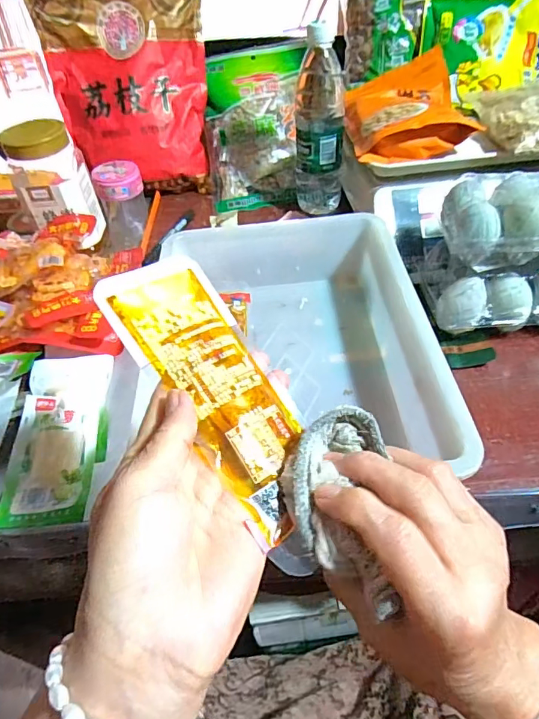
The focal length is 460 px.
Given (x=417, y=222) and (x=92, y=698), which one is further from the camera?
(x=417, y=222)

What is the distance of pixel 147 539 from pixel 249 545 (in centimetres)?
4.8

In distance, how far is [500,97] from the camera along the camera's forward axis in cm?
60.3

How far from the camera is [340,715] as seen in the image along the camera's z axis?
1.880ft

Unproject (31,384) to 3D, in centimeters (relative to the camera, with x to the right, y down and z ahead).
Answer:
(-23.7, 2.5, 46.2)

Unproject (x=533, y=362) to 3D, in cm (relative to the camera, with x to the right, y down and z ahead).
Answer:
(26.7, 0.3, 46.9)

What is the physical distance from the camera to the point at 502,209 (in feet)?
1.437

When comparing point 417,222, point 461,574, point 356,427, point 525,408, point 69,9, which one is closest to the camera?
point 461,574

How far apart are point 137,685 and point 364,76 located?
2.517ft

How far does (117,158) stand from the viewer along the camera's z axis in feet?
2.335

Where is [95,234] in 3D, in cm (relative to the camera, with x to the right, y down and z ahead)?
(-23.5, -16.8, 62.7)

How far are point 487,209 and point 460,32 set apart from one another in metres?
0.372

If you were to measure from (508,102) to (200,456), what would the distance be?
2.022 ft

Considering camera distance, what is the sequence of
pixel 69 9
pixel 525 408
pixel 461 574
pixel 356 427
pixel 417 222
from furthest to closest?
1. pixel 69 9
2. pixel 417 222
3. pixel 525 408
4. pixel 356 427
5. pixel 461 574

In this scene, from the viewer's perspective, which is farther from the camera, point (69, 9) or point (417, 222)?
point (69, 9)

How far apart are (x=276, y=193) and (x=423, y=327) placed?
0.417 m

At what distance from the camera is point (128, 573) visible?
0.167 meters

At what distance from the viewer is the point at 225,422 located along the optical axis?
23.0 cm

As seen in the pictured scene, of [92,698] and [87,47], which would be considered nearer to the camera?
[92,698]

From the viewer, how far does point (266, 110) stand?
723 millimetres

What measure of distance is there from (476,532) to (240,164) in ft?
2.153

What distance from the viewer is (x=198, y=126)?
73.2 cm

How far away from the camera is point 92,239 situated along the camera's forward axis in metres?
0.626
